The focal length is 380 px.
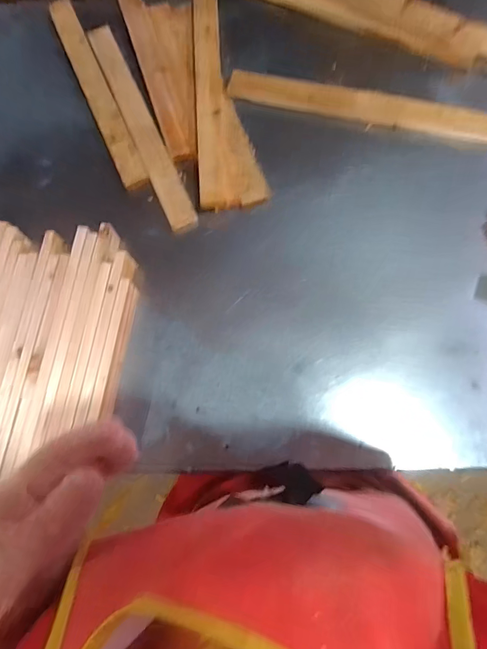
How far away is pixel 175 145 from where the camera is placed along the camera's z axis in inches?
29.18

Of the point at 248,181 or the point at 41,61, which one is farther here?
the point at 41,61

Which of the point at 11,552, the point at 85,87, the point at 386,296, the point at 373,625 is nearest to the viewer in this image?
the point at 373,625

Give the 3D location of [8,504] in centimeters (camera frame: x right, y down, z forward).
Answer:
(-15.1, 11.6, 23.8)

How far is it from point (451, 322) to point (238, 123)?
0.529 meters

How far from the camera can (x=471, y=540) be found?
3.882 feet

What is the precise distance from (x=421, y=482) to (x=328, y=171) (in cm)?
107.3

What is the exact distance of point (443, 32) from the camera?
78.2 cm

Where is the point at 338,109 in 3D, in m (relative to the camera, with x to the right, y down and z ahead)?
(0.187, -0.422, 0.763)

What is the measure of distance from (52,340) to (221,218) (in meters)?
0.358

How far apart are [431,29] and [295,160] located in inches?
15.26

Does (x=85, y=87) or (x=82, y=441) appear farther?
(x=85, y=87)

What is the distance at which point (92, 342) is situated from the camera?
23.42 inches

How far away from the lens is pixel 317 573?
17.7 centimetres

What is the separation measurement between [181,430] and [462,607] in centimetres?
47.0

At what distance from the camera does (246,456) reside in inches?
22.49

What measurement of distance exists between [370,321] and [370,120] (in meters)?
0.411

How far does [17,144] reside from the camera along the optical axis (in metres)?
0.770

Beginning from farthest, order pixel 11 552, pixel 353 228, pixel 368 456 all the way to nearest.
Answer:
pixel 353 228 → pixel 368 456 → pixel 11 552

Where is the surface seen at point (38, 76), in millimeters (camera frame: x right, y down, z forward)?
(-421, -508, 809)

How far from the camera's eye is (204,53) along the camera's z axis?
77.4 cm

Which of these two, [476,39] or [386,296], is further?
[476,39]

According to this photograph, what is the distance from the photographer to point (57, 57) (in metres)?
0.823
